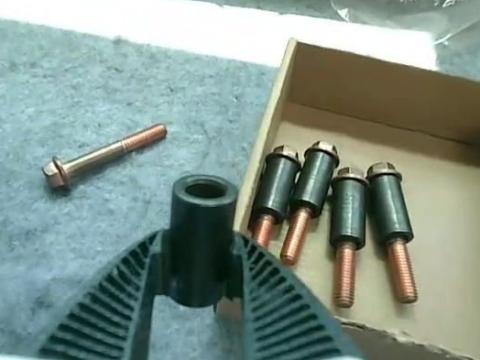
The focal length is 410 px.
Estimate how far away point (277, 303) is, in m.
0.094
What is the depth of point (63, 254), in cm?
21.2
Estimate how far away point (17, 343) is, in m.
0.186
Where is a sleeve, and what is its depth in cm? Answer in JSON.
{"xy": [202, 237], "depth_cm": 11.6}
